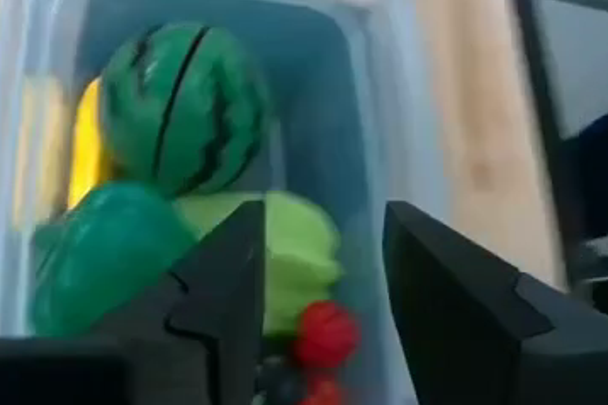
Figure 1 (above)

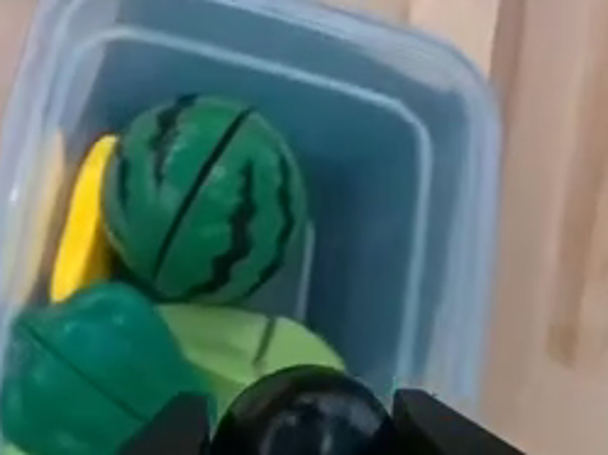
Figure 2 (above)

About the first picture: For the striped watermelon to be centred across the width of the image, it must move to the right.
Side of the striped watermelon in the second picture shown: left.
